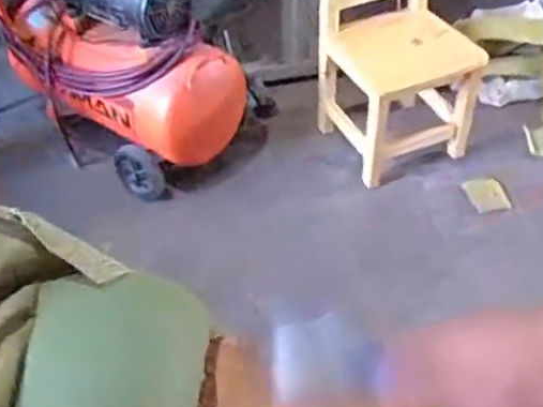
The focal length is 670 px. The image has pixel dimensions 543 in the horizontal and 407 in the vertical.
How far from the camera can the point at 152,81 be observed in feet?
5.122

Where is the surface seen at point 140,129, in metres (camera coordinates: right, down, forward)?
(-0.322, -0.184, 1.652)

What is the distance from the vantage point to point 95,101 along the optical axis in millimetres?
1639

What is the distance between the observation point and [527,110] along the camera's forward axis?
1.964 m

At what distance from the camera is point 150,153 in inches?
66.64

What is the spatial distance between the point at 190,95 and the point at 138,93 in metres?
0.121

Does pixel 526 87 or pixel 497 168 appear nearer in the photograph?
pixel 497 168

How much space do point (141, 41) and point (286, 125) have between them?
0.511m

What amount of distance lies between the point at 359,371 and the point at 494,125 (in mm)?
1694

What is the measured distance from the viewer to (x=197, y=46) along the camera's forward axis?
61.24 inches

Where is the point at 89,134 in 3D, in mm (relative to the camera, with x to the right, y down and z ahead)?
(-512, -195, 1883)

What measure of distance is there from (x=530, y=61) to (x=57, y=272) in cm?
188.7

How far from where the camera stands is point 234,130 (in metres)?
1.800

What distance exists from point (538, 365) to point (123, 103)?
4.611 feet

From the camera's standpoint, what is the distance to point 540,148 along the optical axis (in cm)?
187.3

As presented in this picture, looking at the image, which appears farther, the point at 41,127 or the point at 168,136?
the point at 41,127

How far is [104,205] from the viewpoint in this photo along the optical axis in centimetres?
190.8

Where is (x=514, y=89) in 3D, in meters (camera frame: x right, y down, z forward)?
(0.712, -0.335, 1.981)

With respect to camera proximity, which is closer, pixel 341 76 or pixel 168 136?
pixel 168 136

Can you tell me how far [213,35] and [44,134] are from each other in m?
0.547

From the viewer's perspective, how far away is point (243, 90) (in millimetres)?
1786
